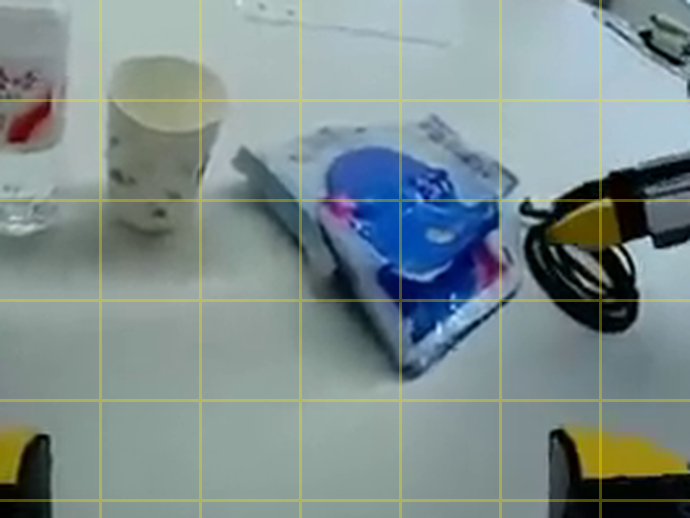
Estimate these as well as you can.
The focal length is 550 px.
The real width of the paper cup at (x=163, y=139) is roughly 52 millimeters.
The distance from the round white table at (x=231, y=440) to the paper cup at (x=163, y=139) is 139 millimeters.
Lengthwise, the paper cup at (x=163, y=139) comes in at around 98 millimeters.
